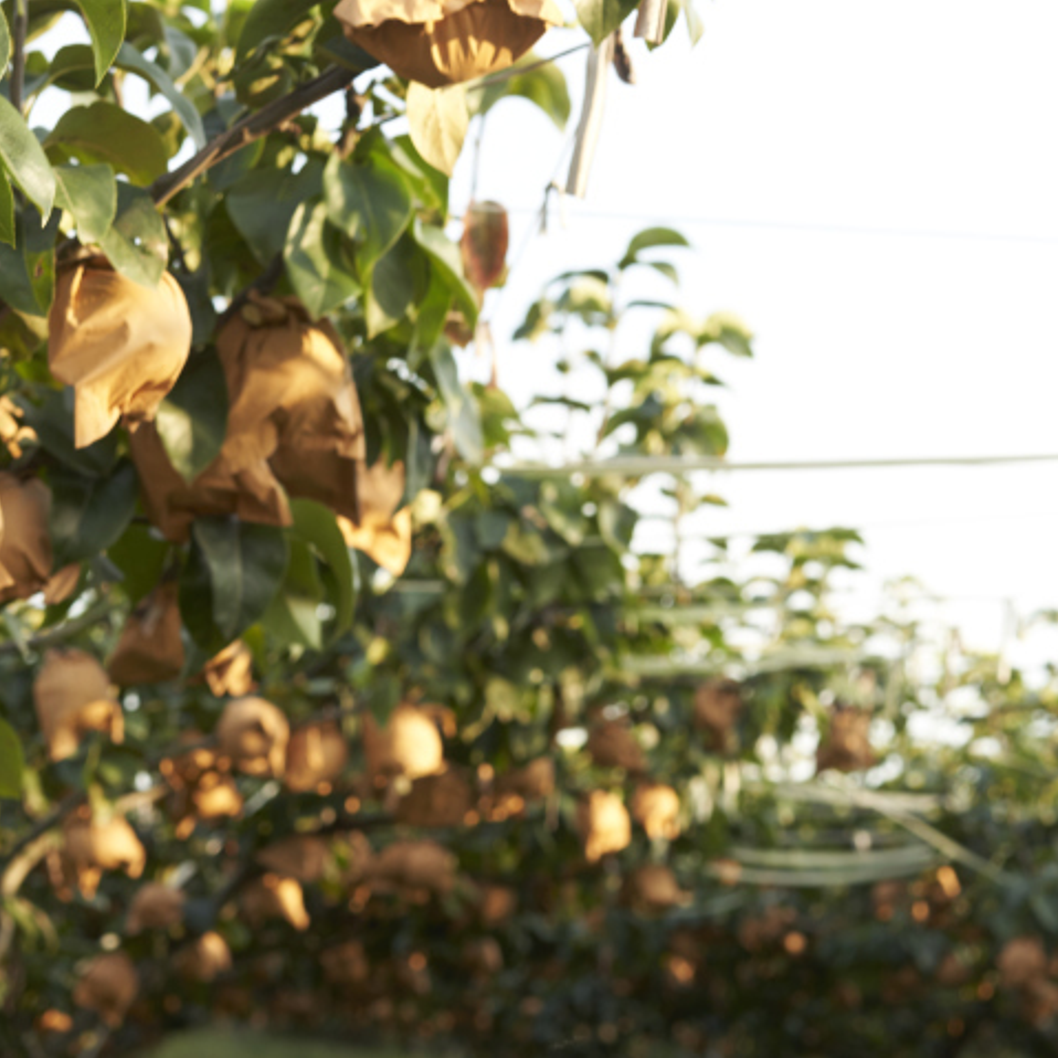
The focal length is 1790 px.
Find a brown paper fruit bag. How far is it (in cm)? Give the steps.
Location: (447, 9)
Edge pixels: (336, 7), (562, 14)
Apparent span = sqrt((562 - 336)^2 + (14 - 7)^2) = 226 px
True span ≈ 13.6 cm
Depth = focal length * true span / apparent span = 1790 * 13.6 / 226 = 107.7 cm
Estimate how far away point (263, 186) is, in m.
1.30
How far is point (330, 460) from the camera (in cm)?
132.8
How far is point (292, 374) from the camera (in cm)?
127.9
